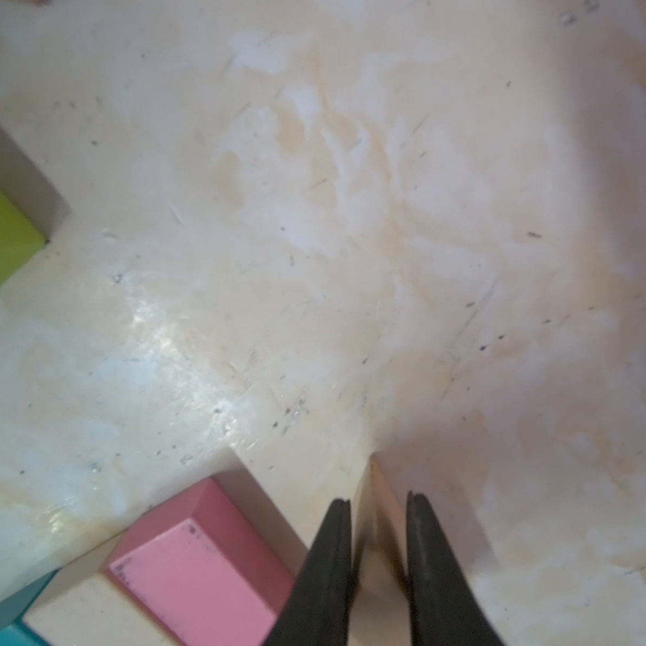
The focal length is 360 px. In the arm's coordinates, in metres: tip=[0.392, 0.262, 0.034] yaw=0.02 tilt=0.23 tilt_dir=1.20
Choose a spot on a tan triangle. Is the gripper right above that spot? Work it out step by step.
Tan triangle: pixel (376, 481)
Spot straight below the gripper: (373, 468)
Error right in the picture ≈ 0.001 m
Error up in the picture ≈ -0.003 m
Picture right, in the arm's axes = (cos(yaw), sin(yaw)) = (cos(0.02), sin(0.02)) = (1.000, 0.020)
Picture up, in the arm's axes = (-sin(yaw), cos(yaw)) = (-0.020, 1.000)
Move = error right × picture right + error up × picture up = 0.001 × (1.000, 0.020) + (-0.003) × (-0.020, 1.000) = (0.001, -0.003) m
Goal = tip + move = (0.392, 0.262) + (0.001, -0.003) = (0.393, 0.259) m
Length of the move = √(0.001² + (-0.003)²) = 0.003 m
Lined up (within 0.02 m)? 0.003 < 0.02, so yes
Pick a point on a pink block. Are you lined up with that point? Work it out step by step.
Pink block: pixel (202, 570)
Spot straight below the gripper: (373, 468)
Error right in the picture ≈ -0.048 m
Error up in the picture ≈ -0.019 m
Picture right, in the arm's axes = (cos(yaw), sin(yaw)) = (cos(0.02), sin(0.02)) = (1.000, 0.020)
Picture up, in the arm's axes = (-sin(yaw), cos(yaw)) = (-0.020, 1.000)
Move = error right × picture right + error up × picture up = -0.048 × (1.000, 0.020) + (-0.019) × (-0.020, 1.000) = (-0.048, -0.020) m
Goal = tip + move = (0.392, 0.262) + (-0.048, -0.020) = (0.344, 0.242) m
Length of the move = √((-0.048)² + (-0.020)²) = 0.052 m
Lined up (within 0.02 m)? 0.052 ≥ 0.02, so no
